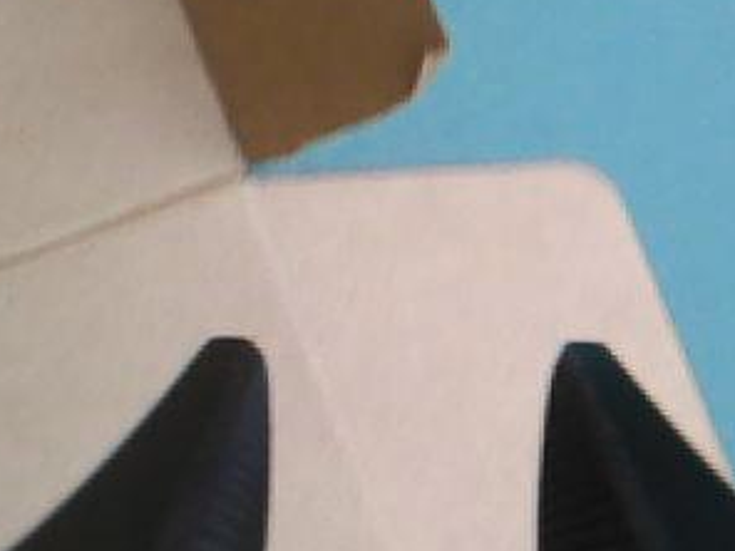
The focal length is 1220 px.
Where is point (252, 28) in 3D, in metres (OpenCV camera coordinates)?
(-0.026, -0.055, 0.272)

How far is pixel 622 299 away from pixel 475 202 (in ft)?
0.168

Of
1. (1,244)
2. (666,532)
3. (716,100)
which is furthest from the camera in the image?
(716,100)

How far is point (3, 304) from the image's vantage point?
0.907 feet

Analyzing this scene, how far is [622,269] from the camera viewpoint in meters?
0.336

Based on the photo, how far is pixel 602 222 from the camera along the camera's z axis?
1.092 ft

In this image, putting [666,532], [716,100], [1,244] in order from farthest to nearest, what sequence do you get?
[716,100], [1,244], [666,532]

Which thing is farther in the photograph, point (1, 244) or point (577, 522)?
point (1, 244)

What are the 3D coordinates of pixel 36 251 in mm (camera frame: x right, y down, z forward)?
(-74, -6, 278)

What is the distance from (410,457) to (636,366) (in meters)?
0.070

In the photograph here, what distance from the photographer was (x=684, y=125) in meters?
0.342

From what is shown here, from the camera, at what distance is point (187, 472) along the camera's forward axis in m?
0.094

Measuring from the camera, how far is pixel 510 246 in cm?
32.3

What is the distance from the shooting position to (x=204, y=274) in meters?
0.293

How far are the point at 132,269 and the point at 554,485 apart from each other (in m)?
0.186

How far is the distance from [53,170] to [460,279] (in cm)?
10.6

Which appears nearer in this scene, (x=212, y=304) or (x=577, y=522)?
(x=577, y=522)

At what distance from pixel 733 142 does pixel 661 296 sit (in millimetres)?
50

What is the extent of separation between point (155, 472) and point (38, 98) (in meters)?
0.198

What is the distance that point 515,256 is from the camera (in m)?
0.323

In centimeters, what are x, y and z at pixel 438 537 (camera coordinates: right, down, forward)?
(1.8, 6.5, 31.9)

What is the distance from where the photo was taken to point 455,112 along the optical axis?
315 millimetres
